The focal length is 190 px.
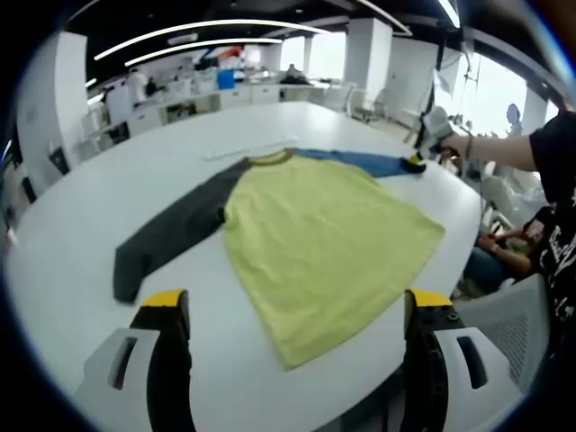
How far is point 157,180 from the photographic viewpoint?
1.270 feet

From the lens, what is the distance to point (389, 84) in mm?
3565

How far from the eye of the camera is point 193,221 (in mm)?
294

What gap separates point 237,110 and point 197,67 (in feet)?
17.778

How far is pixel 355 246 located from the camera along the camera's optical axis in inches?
10.92

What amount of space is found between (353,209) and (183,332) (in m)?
0.322

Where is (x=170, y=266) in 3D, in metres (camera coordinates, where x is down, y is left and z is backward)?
(0.079, 0.181, -0.227)

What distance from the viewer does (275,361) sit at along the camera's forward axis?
0.509 ft

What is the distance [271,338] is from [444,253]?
320 mm

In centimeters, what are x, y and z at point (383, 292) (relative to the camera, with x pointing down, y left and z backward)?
(10.8, -11.8, -21.9)

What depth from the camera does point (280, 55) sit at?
14.784 feet

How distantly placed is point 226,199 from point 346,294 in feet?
0.857

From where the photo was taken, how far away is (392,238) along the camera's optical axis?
0.951 feet

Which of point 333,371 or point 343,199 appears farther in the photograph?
point 343,199

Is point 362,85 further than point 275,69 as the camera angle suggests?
No

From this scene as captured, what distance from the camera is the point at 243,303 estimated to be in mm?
204

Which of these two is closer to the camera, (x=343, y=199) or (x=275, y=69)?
(x=343, y=199)
